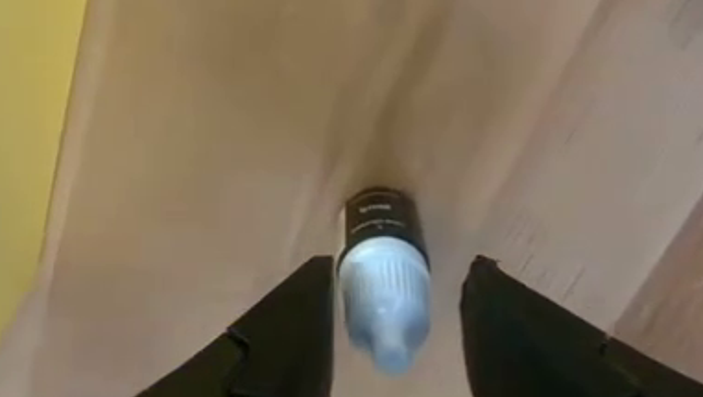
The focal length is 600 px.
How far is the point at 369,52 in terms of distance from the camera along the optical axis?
0.408ft

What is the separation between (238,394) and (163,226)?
0.09 meters

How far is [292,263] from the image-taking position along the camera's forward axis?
5.70 inches

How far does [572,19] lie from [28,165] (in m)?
0.12

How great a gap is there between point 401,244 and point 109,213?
0.239ft

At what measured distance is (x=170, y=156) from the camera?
13.4 centimetres

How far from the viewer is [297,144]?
133 millimetres

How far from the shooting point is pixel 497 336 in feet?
0.28

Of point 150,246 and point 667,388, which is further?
point 150,246

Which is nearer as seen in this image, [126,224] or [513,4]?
[513,4]

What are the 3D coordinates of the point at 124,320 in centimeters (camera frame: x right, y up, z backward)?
(-5.8, -3.1, -15.2)

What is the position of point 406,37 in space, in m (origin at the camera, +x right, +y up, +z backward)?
(0.011, 0.033, -0.123)

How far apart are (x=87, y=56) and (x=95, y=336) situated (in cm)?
7.2

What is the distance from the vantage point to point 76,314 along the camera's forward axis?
152mm

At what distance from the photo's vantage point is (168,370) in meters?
0.16

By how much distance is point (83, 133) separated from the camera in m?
0.13

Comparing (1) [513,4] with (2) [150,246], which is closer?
(1) [513,4]

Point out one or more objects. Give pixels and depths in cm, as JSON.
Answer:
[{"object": "small dark food coloring bottle", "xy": [379, 264], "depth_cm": 10.4}]
